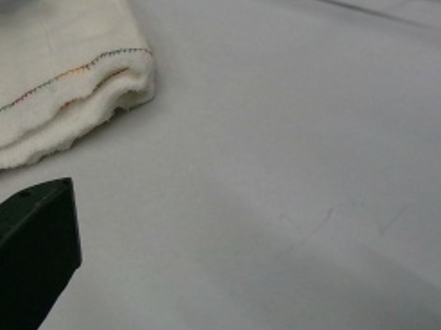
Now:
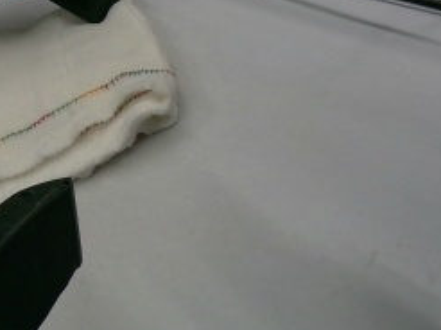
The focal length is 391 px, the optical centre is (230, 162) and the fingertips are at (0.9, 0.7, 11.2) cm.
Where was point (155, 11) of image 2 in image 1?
out of view
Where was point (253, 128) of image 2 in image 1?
[225, 102]
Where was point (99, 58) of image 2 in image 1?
[80, 38]
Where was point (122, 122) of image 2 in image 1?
[101, 98]
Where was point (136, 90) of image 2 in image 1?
[115, 68]
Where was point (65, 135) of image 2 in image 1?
[46, 110]
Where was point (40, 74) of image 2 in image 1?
[24, 55]
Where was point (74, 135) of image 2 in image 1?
[54, 110]
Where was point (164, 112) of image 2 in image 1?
[140, 88]
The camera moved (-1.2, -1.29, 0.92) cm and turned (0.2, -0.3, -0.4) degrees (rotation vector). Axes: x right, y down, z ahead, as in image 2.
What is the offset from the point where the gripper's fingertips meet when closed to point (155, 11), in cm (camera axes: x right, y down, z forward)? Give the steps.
Same point in image 1: out of view, so can't triangulate
Estimated depth ≈ 25.8 cm
Right of the camera = (x − centre x) × depth / focal length = (155 − 230) × 25.8 / 391 = -4.9 cm
Down from the camera = (y − centre y) × depth / focal length = (11 − 162) × 25.8 / 391 = -10.0 cm
Offset = (right, down, depth) − fingertips = (-4.9, -10.0, 25.8) − (0.9, 0.7, 11.2) = (-5.8, -10.7, 14.6) cm
Between the fingers? no
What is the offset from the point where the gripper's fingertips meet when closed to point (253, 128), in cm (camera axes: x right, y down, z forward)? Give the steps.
Same point in image 1: (225, 102)
Lens distortion: small
With the camera's turn undone = (225, 102) rotated by (-0.2, 0.3, 0.4) degrees = (227, 103)
Shift in x = 227 − 253 = -26 px
Pixels from centre = 227 − 230 = -3 px
Depth = (focal length × move right − pixels from centre × move ahead) / shift = (391 × (-1.2) − (-3) × 0.92) / (-26) = (-469.2 − (-2.76)) / (-26) = -466.44 / (-26) = 17.9 cm
Right of the camera = (x − centre x) × depth / focal length = (253 − 230) × 17.9 / 391 = 1.1 cm
Down from the camera = (y − centre y) × depth / focal length = (128 − 162) × 17.9 / 391 = -1.6 cm
Offset = (right, down, depth) − fingertips = (1.1, -1.6, 17.9) − (0.9, 0.7, 11.2) = (0.2, -2.3, 6.7) cm
Between the fingers? no
